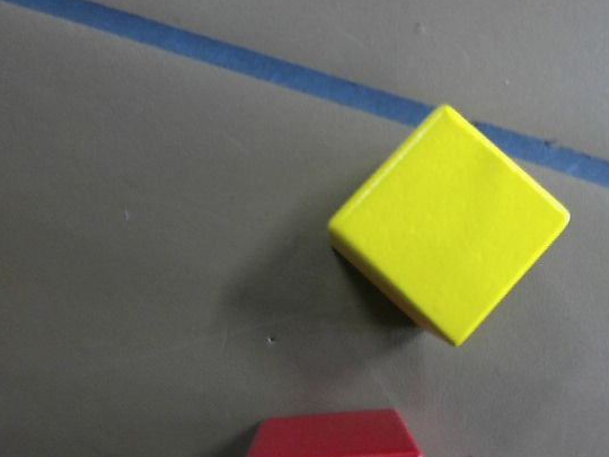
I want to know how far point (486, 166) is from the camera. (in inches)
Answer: Looks like 5.6 inches.
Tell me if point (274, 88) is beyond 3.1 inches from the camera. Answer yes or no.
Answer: yes
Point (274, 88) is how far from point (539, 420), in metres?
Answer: Somewhere around 0.153 metres.
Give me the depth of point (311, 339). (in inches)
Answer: It's roughly 7.4 inches from the lens.
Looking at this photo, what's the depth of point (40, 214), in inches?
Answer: Maybe 7.7 inches.
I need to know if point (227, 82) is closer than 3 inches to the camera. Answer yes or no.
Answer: no
